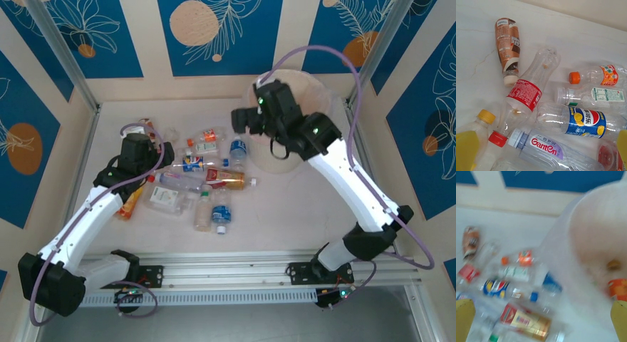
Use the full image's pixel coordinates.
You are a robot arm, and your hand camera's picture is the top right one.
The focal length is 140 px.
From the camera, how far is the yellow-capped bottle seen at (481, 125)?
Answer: 0.251 m
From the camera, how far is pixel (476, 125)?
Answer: 0.249 m
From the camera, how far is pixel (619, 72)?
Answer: 0.343 m
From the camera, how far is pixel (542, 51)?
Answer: 0.341 m
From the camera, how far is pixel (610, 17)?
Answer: 0.478 m
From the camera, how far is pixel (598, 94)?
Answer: 0.299 m
